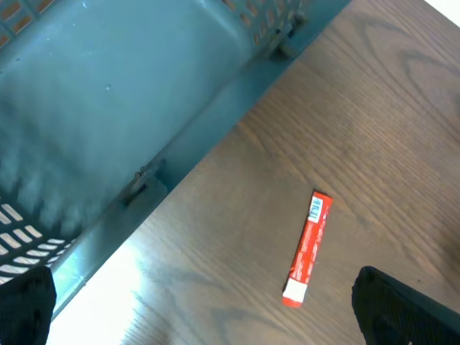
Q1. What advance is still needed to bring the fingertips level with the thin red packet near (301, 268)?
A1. approximately 10.0 in

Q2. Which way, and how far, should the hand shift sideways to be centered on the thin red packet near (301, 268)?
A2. 5.3 in to the right

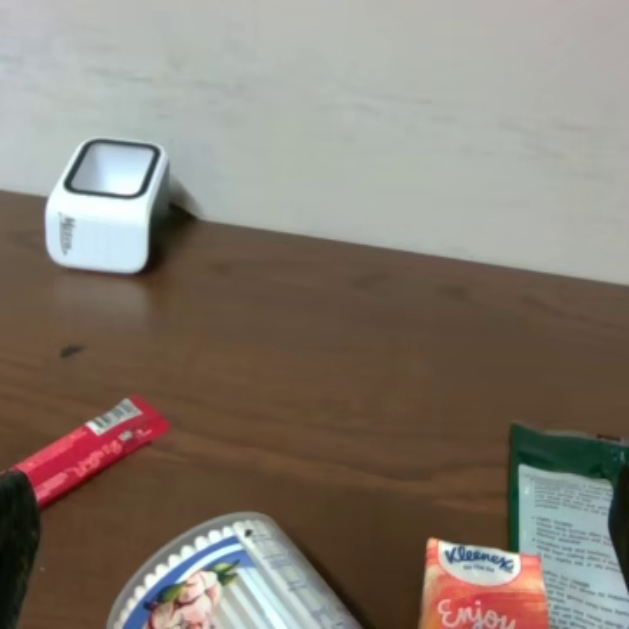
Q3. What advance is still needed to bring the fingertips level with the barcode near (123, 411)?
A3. approximately 8.3 in

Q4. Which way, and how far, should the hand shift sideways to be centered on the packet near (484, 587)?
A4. 2.8 in to the right

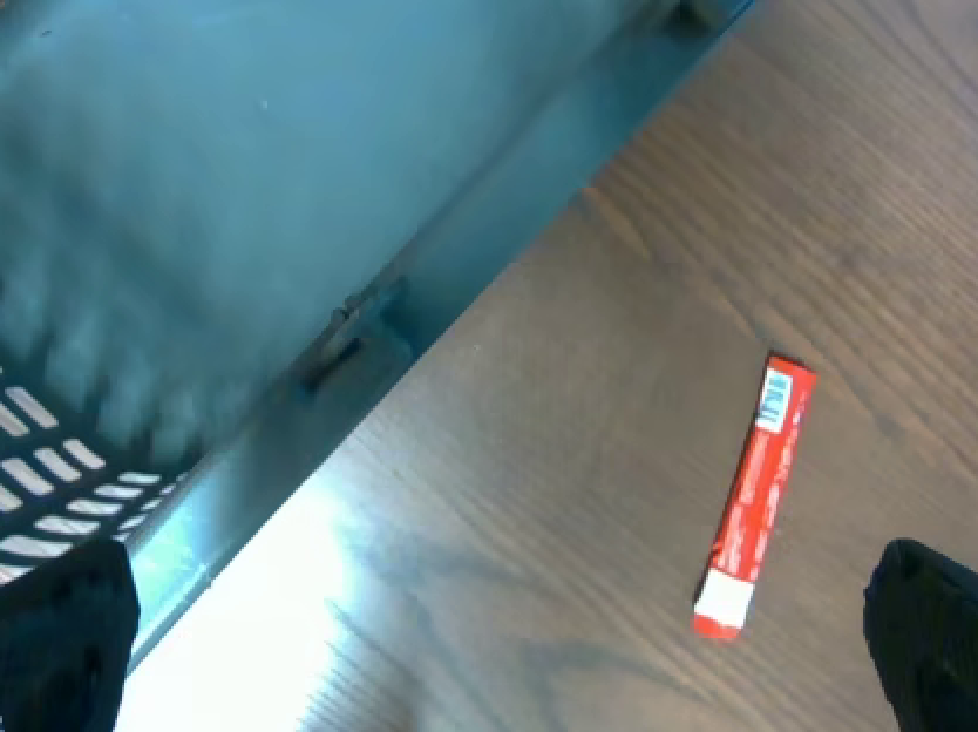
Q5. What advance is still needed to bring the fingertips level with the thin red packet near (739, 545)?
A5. approximately 10.0 in

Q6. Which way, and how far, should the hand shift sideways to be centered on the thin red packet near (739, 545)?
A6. 5.3 in to the right

